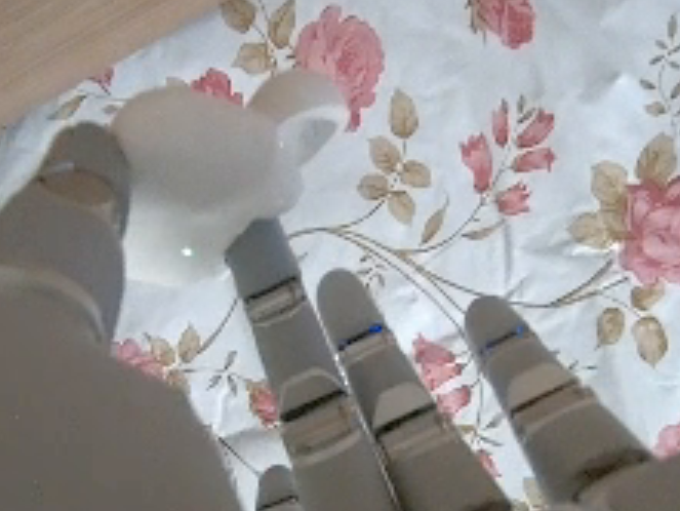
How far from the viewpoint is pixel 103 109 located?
492 millimetres

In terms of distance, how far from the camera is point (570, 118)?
41.2cm

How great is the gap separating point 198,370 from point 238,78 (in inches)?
7.67

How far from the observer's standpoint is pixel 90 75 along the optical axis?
471 millimetres

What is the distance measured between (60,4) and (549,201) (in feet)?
0.93

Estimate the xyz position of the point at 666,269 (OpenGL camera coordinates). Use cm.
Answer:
(18.1, -1.1, -41.2)

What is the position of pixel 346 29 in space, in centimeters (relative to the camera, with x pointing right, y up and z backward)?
(0.0, 12.0, -44.1)

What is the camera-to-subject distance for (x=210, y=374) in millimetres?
511

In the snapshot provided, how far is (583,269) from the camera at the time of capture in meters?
0.42

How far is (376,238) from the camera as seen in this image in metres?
0.46

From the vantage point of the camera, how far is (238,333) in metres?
0.50

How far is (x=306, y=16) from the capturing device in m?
0.45

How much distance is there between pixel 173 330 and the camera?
20.09 inches

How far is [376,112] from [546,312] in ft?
0.50

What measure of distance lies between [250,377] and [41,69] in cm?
23.3

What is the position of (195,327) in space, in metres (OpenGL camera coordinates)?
(-0.111, -0.051, -0.505)
